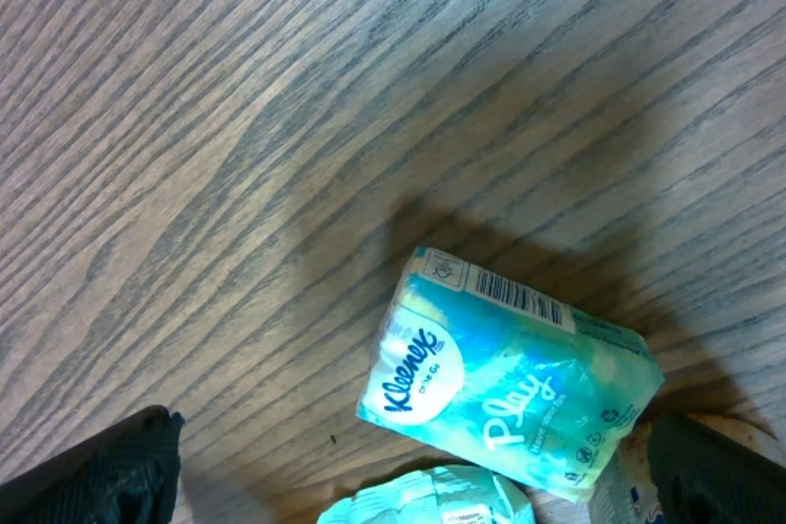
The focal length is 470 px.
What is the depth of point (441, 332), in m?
0.126
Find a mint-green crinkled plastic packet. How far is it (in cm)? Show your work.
Position in the image: (511, 380)
Edge pixels: (381, 326), (629, 429)
Size in the image = sqrt((629 - 381)**2 + (429 - 326)**2) = 269 px
Actual size ~ 7.4 cm
Distance from the camera = focal length * actual size / size in the image = 470 * 7.4 / 269 = 12.9 cm
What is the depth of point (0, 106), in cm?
15.1
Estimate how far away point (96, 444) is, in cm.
7.4
